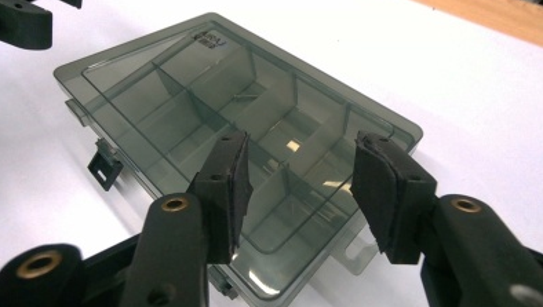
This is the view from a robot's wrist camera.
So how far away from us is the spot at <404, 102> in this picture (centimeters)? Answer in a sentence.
The spot at <404, 102> lies at roughly 24.3 cm from the camera.
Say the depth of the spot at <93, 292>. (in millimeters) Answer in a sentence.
From where the picture was taken, the spot at <93, 292> is about 61 mm away.
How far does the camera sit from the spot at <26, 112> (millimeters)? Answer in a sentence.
Along the camera's viewing axis, the spot at <26, 112> is 283 mm out.
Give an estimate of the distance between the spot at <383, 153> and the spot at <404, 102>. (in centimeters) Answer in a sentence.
The real-world distance between the spot at <383, 153> and the spot at <404, 102> is approximately 18.1 cm.
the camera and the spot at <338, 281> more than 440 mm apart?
Nope
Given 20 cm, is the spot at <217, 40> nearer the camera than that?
Nope
